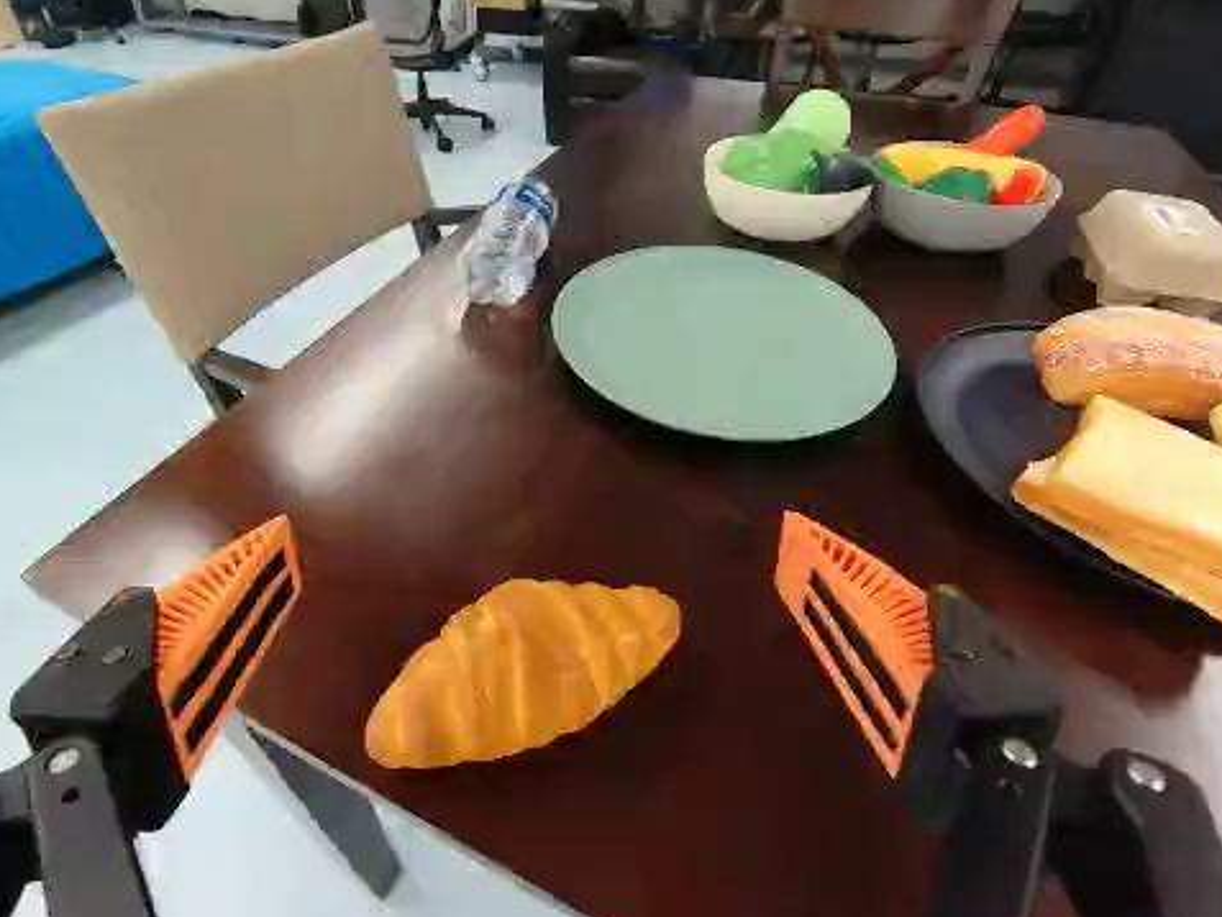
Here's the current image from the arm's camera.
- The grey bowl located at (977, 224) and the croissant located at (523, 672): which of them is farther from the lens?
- The grey bowl is the more distant one.
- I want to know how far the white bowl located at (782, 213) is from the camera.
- The depth is 58.2 cm.
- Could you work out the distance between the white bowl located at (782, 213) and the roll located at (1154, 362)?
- Around 29.4 cm, point to point.
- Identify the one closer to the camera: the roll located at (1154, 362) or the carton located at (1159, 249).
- The roll.
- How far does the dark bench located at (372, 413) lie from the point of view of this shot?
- Depth: 42.5 cm.
